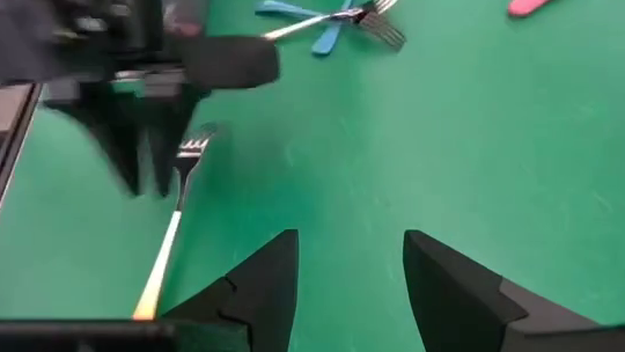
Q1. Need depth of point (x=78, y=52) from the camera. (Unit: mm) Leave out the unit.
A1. 177

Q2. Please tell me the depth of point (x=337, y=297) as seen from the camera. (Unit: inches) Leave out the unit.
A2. 9.1

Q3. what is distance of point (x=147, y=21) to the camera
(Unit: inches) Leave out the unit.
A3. 8.2

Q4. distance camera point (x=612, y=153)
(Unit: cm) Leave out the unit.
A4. 24.6

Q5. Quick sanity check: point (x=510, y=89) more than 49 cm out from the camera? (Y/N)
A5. N.

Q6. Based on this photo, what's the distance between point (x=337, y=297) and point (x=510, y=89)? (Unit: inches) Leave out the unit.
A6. 8.1

